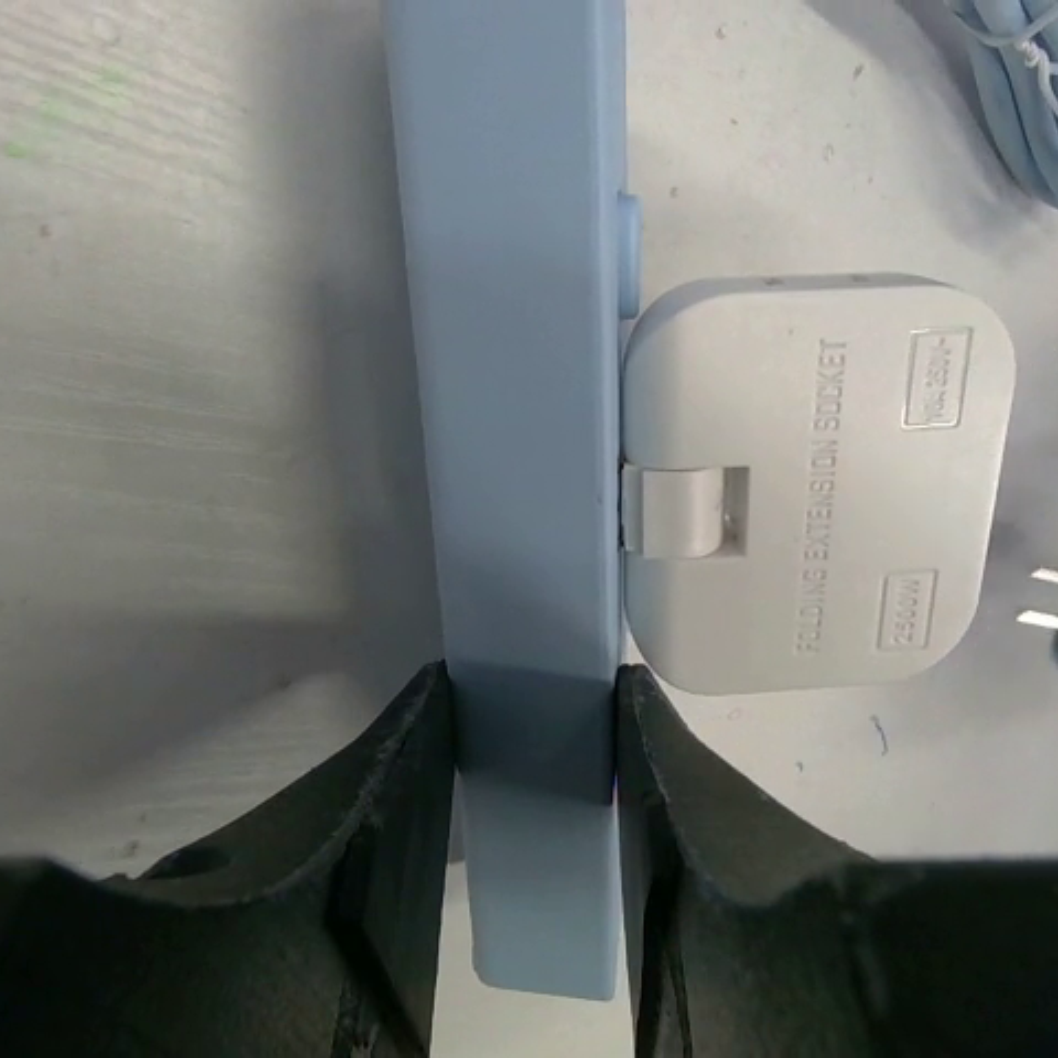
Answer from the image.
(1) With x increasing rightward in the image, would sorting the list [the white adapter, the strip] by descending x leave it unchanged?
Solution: yes
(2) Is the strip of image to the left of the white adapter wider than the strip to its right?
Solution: yes
